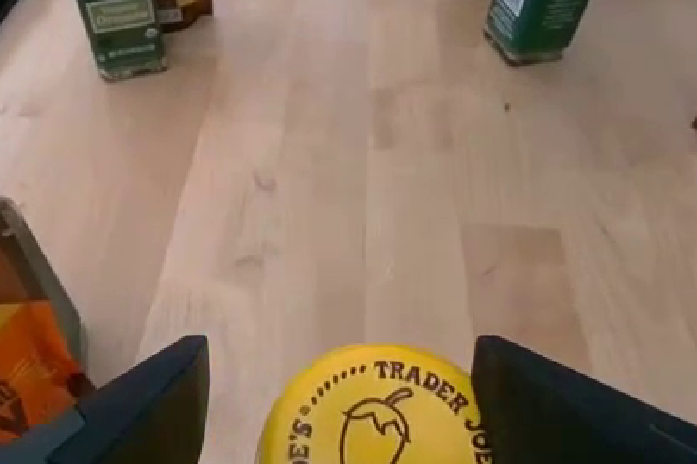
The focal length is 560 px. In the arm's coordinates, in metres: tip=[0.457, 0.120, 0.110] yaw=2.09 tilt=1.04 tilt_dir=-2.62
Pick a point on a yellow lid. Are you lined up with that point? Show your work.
Yellow lid: at (385, 463)
Going straight down, the gripper lands at: (340, 374)
Offset right in the image: about 0.006 m
Offset up in the image: about -0.017 m
Image right, in the arm's axes = (cos(yaw), sin(yaw)) = (cos(2.09), sin(2.09)) = (-0.496, 0.868)
Image up, in the arm's axes = (-sin(yaw), cos(yaw)) = (-0.868, -0.496)
Move = offset right * image right + offset up * image up = 0.006 * (-0.496, 0.868) + (-0.017) * (-0.868, -0.496) = (0.012, 0.014) m
Goal = tip + move = (0.457, 0.120) + (0.012, 0.014) = (0.469, 0.134) m
Distance to move = sqrt(0.012^2 + 0.014^2) = 0.018 m
Lined up (within 0.02 m)? 0.018 < 0.02, so yes
